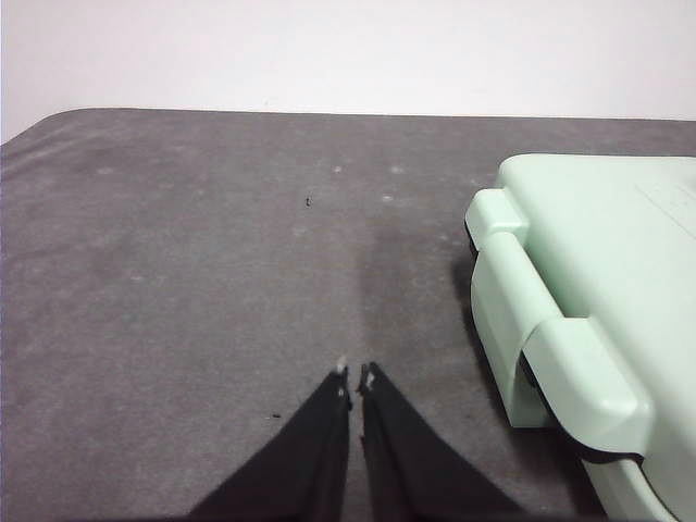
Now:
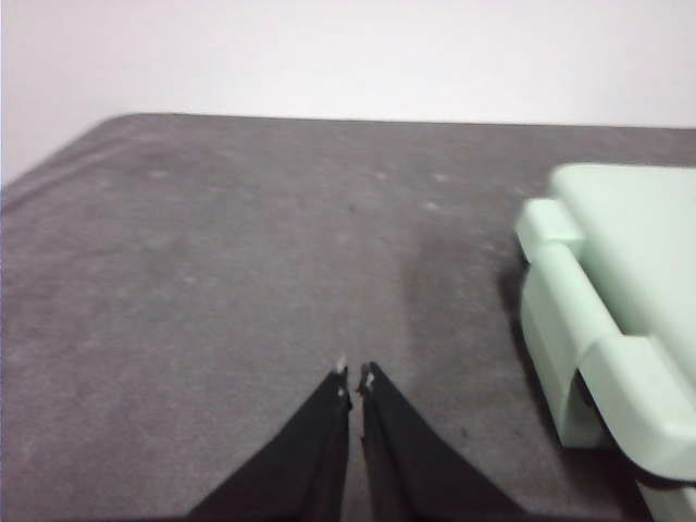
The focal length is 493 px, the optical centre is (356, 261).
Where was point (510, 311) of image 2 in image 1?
[462, 299]
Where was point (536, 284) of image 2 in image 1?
[484, 271]
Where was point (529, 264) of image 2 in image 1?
[477, 252]
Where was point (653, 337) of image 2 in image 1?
[592, 319]
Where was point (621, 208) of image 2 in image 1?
[563, 194]
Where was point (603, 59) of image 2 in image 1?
[551, 52]
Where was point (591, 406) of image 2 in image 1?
[534, 386]
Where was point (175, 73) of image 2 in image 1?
[122, 66]
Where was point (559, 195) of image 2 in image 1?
[507, 184]
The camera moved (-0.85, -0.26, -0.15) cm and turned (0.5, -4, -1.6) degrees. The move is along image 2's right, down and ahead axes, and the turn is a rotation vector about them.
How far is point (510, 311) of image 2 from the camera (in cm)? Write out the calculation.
Same point in image 1: (462, 299)
Lens distortion: small
Without the rotation = (462, 299) rotated by (-0.5, 4, 1.6) degrees = (498, 308)
Parallax in x = 498 - 510 = -12 px
Pixels from centre = 498 - 356 = 142 px
Depth = (focal length * move right - pixels from centre * move ahead) / parallax = (493 * (-0.85) - 142 * (-0.15)) / (-12) = (-419.05 - (-21.3)) / (-12) = -397.75 / (-12) = 33.1 cm
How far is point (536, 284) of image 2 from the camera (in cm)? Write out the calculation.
Same point in image 1: (484, 271)
Lens distortion: small
Without the rotation = (484, 271) rotated by (-0.5, 4, 1.6) degrees = (521, 280)
Parallax in x = 521 - 536 = -15 px
Pixels from centre = 521 - 356 = 165 px
Depth = (focal length * move right - pixels from centre * move ahead) / parallax = (493 * (-0.85) - 165 * (-0.15)) / (-15) = (-419.05 - (-24.75)) / (-15) = -394.3 / (-15) = 26.3 cm
